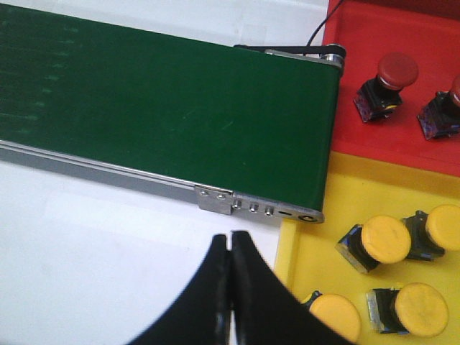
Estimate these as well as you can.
Q1. lateral delta fingertips to the yellow button located at (422, 312)
No need to be exact.
A1. 14cm to the right.

Q2. What distance separates the yellow button located at (422, 312) from the camera? No need to be exact.
A2. 26cm.

Q3. What's the horizontal offset of the red button located at (397, 70) from the tool tip in this view? No need to be exact.
A3. 16cm to the right.

Q4. Need depth of the yellow tray located at (364, 188) from the camera. No need to be exact.
A4. 37cm.

Q5. Q: in the gripper's frame, how should the end effector translate to align with the red tray located at (376, 28)? No need to be exact.
A5. 18cm to the right, then 7cm up.

Q6. How big is the sideways gap from the hand to the yellow tray located at (364, 188), and which way? No need to be exact.
A6. 14cm to the right.

Q7. how far do I still have to push forward to be even with the red tray located at (376, 28)
No need to be exact.
A7. 39cm.

